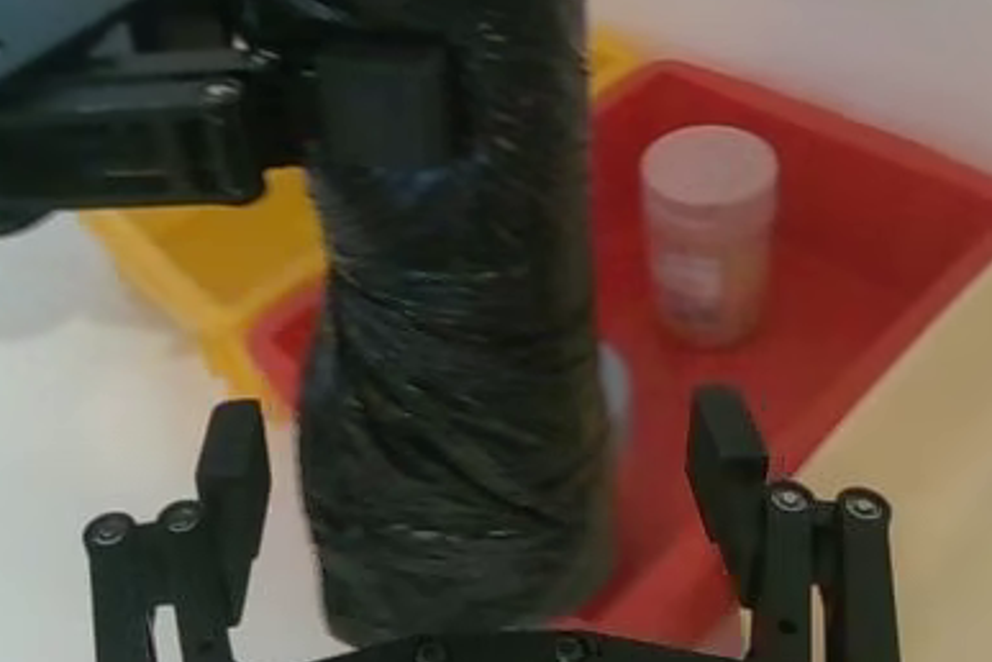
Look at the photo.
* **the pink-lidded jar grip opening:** 0.044 m
